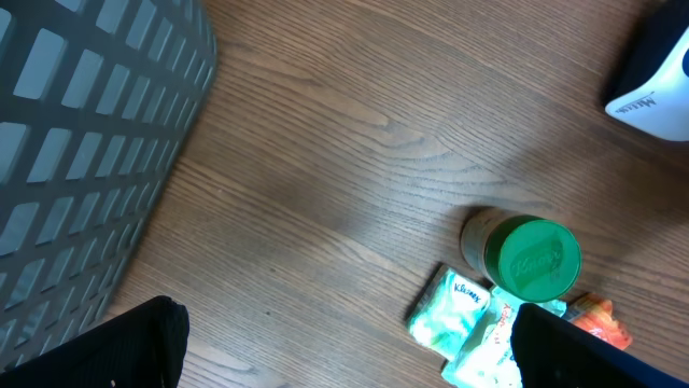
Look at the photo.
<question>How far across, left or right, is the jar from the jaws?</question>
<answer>right 13.4 cm</answer>
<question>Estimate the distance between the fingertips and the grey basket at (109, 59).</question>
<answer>about 16.0 cm</answer>
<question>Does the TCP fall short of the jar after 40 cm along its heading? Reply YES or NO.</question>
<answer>NO</answer>
